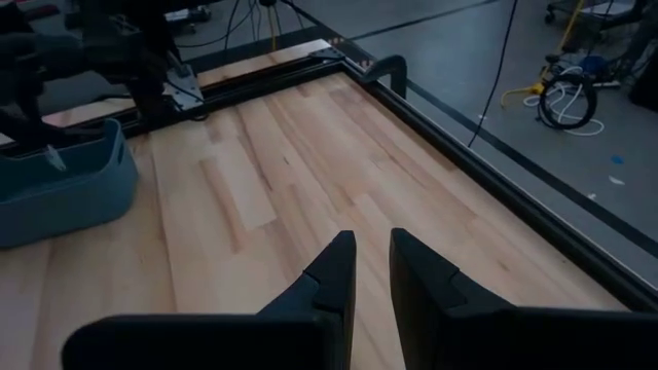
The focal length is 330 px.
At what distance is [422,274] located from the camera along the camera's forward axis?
2.87 inches

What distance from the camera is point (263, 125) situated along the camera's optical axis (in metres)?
0.573

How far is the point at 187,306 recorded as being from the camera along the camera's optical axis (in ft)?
1.138

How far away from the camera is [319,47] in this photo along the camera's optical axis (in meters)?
0.763

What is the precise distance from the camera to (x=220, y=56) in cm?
275.0

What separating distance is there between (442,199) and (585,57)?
2.396 m

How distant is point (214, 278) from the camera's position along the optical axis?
1.208ft

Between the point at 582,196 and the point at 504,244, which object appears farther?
the point at 582,196

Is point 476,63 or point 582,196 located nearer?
point 582,196

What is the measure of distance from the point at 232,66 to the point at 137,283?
52.6 cm

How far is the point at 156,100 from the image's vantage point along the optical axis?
569 millimetres

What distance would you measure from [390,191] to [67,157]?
0.472 meters

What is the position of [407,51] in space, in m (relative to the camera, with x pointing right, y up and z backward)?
(0.603, 1.056, -2.626)

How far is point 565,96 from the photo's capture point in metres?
1.941

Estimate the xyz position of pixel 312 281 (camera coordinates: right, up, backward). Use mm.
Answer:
(-4, -20, -71)

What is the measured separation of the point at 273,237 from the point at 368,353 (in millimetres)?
168

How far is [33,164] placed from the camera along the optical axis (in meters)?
0.480

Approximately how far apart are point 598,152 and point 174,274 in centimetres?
196.9

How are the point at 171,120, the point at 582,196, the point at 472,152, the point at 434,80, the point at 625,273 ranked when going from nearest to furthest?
the point at 625,273 → the point at 472,152 → the point at 171,120 → the point at 582,196 → the point at 434,80

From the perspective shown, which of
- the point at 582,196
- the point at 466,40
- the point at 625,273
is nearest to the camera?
the point at 625,273

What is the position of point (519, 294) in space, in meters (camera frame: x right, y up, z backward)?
(0.185, -0.106, -0.326)

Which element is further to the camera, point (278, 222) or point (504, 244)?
point (278, 222)

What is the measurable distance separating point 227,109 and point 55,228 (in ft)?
1.060
